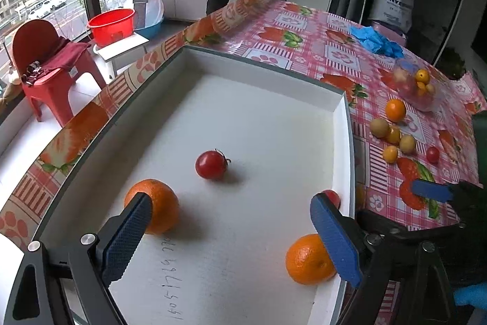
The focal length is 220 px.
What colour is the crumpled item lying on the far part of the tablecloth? The crumpled item is bright blue.
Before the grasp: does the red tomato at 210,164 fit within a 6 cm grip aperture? Yes
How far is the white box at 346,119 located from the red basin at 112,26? Close to 135.5 cm.
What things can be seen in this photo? Fruit, small tomatoes, a white tray, gripper fingers, a patterned tablecloth, a chair, a bucket
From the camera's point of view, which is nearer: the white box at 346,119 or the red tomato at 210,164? The nearer one is the red tomato.
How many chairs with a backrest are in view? There is one chair with a backrest.
